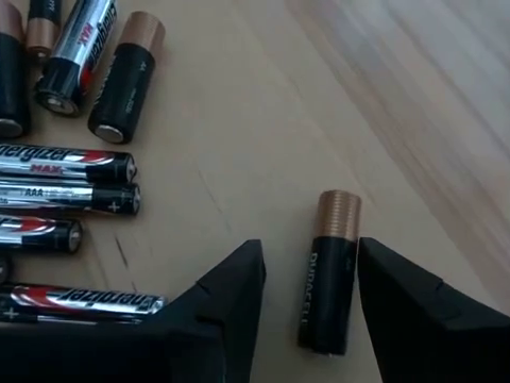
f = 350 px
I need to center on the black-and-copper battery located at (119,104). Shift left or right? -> Left
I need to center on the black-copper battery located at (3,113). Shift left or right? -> Left
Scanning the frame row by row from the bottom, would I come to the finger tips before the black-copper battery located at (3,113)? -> Yes
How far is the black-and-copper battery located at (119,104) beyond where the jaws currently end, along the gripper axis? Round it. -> Approximately 2 cm
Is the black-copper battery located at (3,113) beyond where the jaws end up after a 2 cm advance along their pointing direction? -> No
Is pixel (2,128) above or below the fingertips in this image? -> Above
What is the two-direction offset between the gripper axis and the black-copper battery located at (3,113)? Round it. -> 9 cm to the left; 4 cm up
